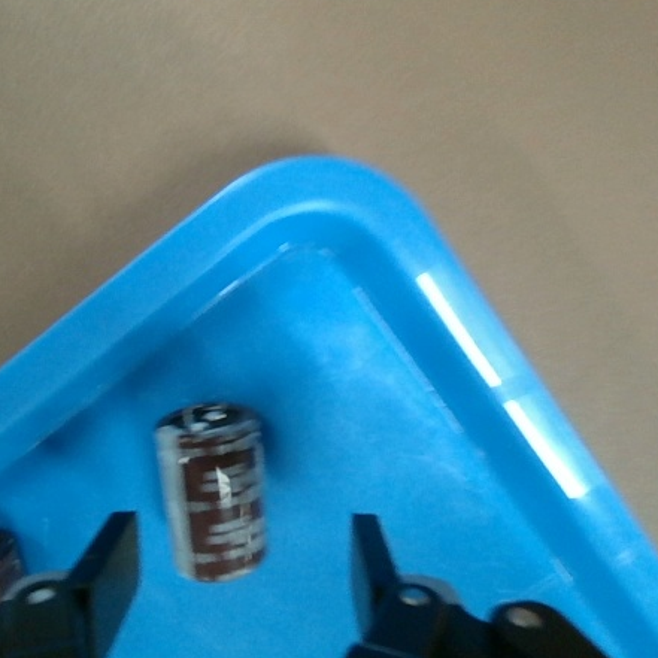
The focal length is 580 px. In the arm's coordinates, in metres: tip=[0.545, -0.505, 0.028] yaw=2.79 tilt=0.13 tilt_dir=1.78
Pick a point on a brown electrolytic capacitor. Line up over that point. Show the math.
Brown electrolytic capacitor: at (215, 491)
Where the gripper would land: (242, 537)
Offset right in the image ~ -0.008 m
Offset up in the image ~ 0.017 m
Image right, in the arm's axes = (cos(yaw), sin(yaw)) = (cos(2.79), sin(2.79)) = (-0.939, 0.344)
Image up, in the arm's axes = (-sin(yaw), cos(yaw)) = (-0.344, -0.939)
Move = offset right * image right + offset up * image up = -0.008 * (-0.939, 0.344) + 0.017 * (-0.344, -0.939) = (0.002, -0.019) m
New position = tip + move = (0.545, -0.505) + (0.002, -0.019) = (0.547, -0.524) m
Length of the move = sqrt(0.002**2 + (-0.019)**2) = 0.019 m
Lined up to begin with (within 0.02 m)? 0.019 < 0.02, so yes
